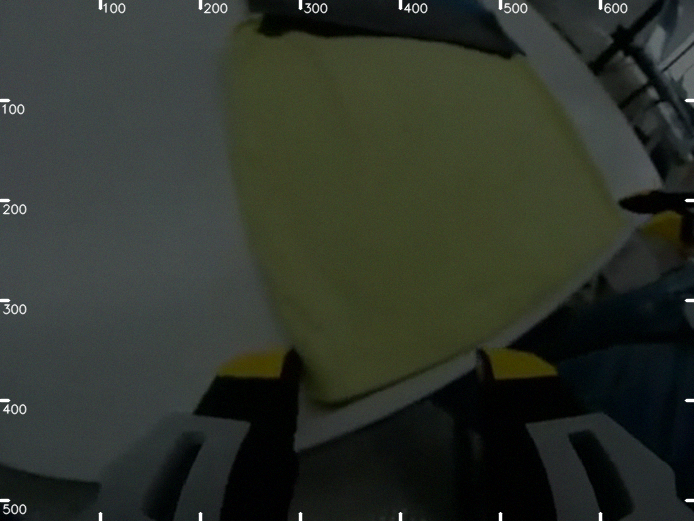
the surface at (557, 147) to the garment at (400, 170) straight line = 7.9 inches
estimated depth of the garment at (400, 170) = 6.9 inches
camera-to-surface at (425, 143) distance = 7.4 inches
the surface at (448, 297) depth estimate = 6.2 inches
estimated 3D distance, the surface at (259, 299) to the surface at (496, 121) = 9.1 inches
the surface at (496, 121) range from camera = 8.8 inches
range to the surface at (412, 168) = 7.0 inches
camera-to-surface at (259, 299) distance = 5.3 inches
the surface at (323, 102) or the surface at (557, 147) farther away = the surface at (557, 147)
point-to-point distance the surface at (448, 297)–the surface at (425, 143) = 4.0 inches
